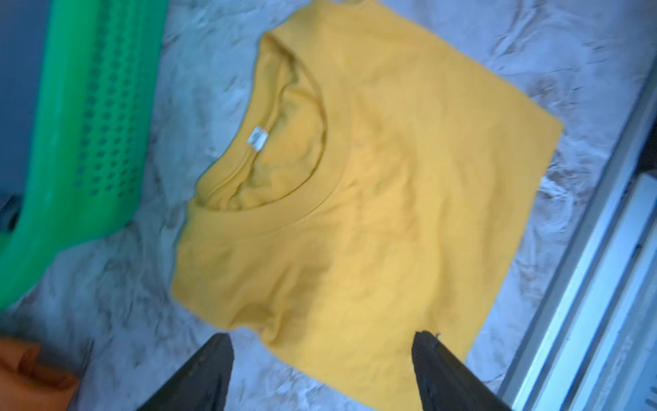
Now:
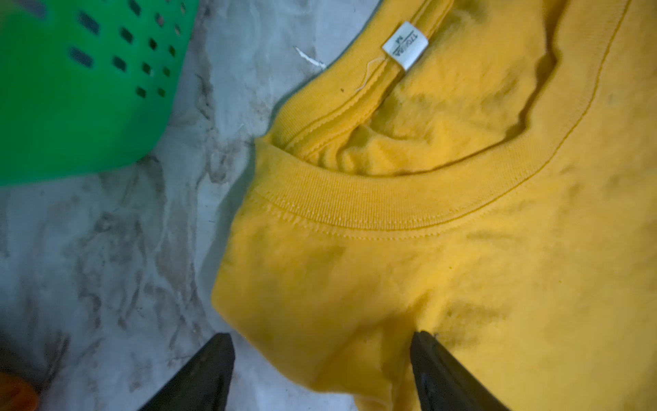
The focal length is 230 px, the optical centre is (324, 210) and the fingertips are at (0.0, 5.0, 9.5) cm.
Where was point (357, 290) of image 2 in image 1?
[245, 270]
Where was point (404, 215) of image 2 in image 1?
[265, 226]
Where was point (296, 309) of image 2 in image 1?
[214, 287]
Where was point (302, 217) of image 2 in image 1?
[211, 238]
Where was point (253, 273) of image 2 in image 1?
[189, 273]
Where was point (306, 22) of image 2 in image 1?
[206, 135]
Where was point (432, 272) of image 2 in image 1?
[285, 253]
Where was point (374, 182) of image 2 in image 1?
[246, 212]
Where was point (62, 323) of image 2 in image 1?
[89, 331]
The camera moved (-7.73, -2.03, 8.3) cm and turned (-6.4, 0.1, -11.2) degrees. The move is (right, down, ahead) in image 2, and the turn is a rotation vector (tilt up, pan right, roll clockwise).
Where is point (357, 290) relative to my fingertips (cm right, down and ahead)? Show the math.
Match in image 1: (245, 270)
Lens distortion: small
Corrected for the turn = (245, 270) rotated by (6.4, -0.1, 11.2) degrees = (239, 227)
Disparity in x = 239 - 357 = -118 px
Pixels from centre = 239 - 324 = -85 px
Depth = (focal length * move right - pixels from centre * move ahead) / disparity = (230 * (-7.73) - (-85) * 8.3) / (-118) = (-1777.9 - (-705.5)) / (-118) = -1072.4 / (-118) = 9.1 cm
Right of the camera: about 1.3 cm
Down from the camera: about 2.9 cm
Offset = (right, down, depth) - fingertips = (1.3, 2.9, 9.1) - (0.0, 5.0, 9.5) = (1.3, -2.1, -0.4) cm
Between the fingers? no
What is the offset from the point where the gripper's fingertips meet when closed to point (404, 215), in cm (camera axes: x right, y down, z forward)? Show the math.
Match in image 1: (265, 226)
Lens distortion: small
Corrected for the turn = (265, 226) rotated by (6.4, -0.1, 11.2) degrees = (265, 189)
Disparity in x = 265 - 404 = -139 px
Pixels from centre = 265 - 324 = -59 px
Depth = (focal length * move right - pixels from centre * move ahead) / disparity = (230 * (-7.73) - (-59) * 8.3) / (-139) = (-1777.9 - (-489.7)) / (-139) = -1288.2 / (-139) = 9.3 cm
Right of the camera = (x - centre x) * depth / focal length = (404 - 324) * 9.3 / 230 = 3.2 cm
Down from the camera = (y - centre y) * depth / focal length = (215 - 210) * 9.3 / 230 = 0.2 cm
Offset = (right, down, depth) - fingertips = (3.2, 0.2, 9.3) - (0.0, 5.0, 9.5) = (3.2, -4.8, -0.2) cm
Between the fingers? no
